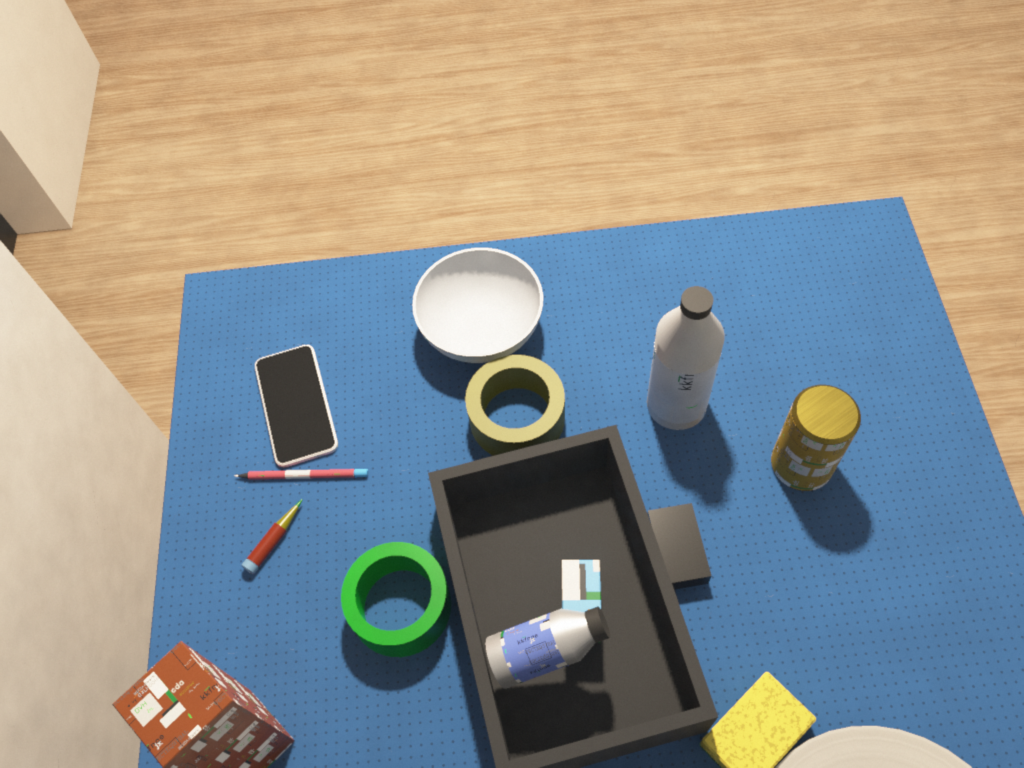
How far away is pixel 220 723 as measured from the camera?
2.510 ft

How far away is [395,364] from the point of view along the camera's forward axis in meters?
1.127

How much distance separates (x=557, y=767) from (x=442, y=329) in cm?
50.9

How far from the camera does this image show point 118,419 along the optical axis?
142.2 cm

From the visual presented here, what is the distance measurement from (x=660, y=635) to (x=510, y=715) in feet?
0.548

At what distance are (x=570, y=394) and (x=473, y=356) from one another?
12.3 cm

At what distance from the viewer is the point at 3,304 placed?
113.3 cm

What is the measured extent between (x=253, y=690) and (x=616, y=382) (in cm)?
50.8

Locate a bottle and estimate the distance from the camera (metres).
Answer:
(544,644), 0.858 metres

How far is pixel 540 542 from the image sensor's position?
1006 mm

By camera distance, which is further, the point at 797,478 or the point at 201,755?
the point at 797,478

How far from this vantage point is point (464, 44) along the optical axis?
2319 millimetres

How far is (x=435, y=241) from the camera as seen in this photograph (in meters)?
2.029

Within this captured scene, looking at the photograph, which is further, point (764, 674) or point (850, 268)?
point (850, 268)

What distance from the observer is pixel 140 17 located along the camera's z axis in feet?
7.988

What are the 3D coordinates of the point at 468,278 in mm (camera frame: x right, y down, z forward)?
(-52, -127, 1154)

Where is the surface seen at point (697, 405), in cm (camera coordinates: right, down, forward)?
(19.8, 2.3, 102.1)

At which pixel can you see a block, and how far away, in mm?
(681, 545), 972 mm

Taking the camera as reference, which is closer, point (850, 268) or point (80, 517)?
point (850, 268)
